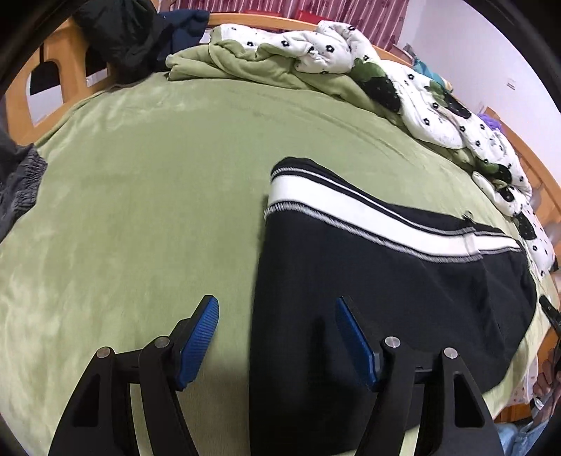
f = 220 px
Input: How far apart, point to point, are pixel 357,341 and pixel 149,367? Measure in cm. No need to be exact. Number only.
Output: 8
Input: Pixel 315,201 to pixel 170,354, how far? Measure in cm. No need to be exact. Number only.
Output: 15
Input: Say which is nearer to the lens: pixel 172,130 or the white patterned quilt at 438,105.
Output: pixel 172,130
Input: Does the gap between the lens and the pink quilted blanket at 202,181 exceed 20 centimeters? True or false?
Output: not in view
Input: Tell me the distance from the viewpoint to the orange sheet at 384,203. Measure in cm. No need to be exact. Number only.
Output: not in view
